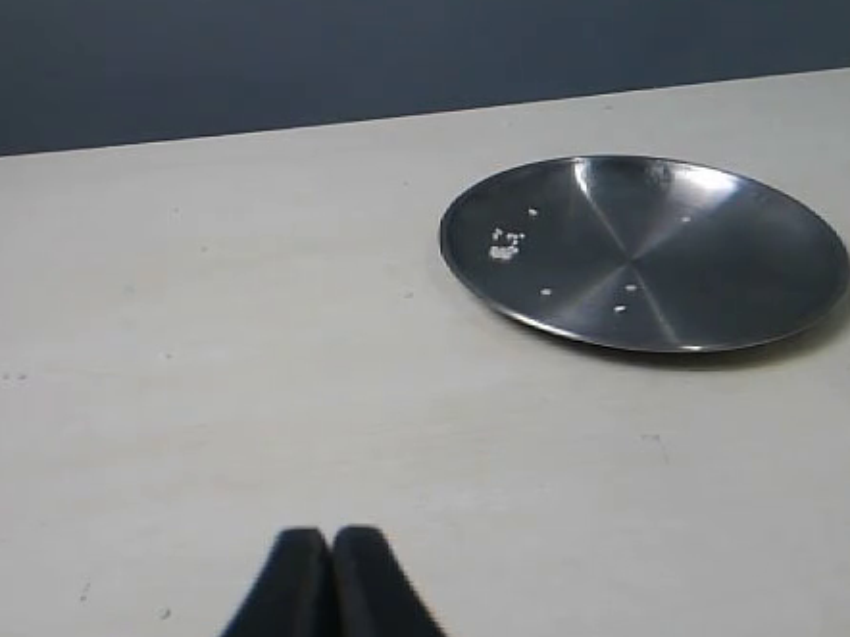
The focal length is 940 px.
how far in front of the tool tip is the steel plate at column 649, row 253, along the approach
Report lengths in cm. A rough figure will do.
38 cm.
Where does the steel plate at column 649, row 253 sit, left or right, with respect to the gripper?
right
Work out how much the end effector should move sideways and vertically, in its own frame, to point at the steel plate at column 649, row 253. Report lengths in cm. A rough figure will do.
17 cm right / 6 cm down.
